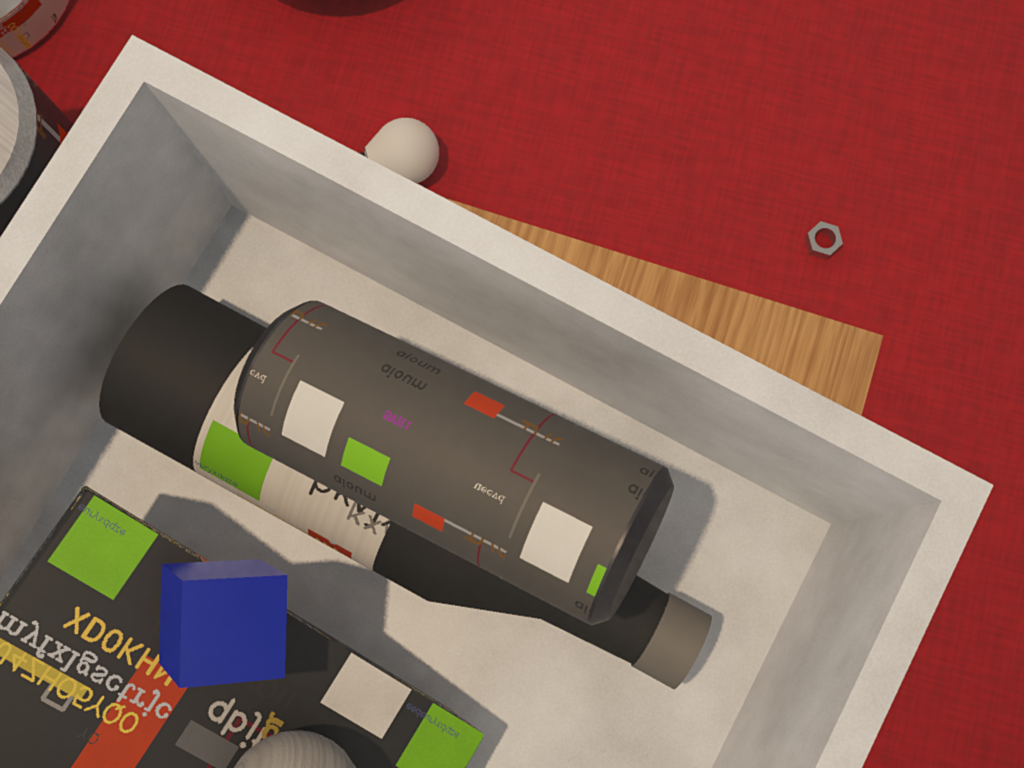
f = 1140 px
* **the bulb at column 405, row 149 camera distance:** 17.9 inches
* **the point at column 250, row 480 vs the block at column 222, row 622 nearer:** the block at column 222, row 622
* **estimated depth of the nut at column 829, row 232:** 18.6 inches
